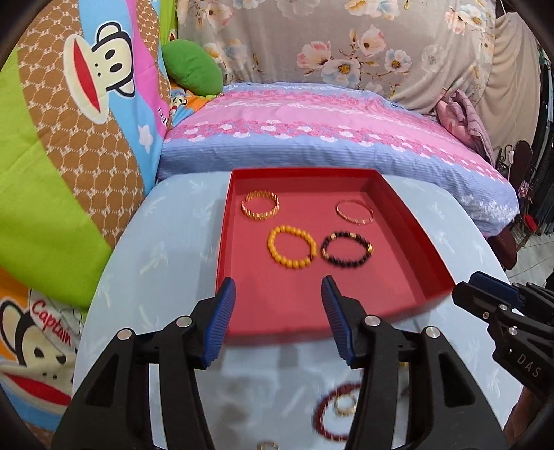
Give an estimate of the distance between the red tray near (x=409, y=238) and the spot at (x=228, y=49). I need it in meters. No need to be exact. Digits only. 1.13
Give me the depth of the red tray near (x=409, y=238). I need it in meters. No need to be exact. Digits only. 0.25
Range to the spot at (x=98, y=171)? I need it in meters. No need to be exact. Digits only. 0.22
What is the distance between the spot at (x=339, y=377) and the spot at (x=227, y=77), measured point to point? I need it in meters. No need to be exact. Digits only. 1.22
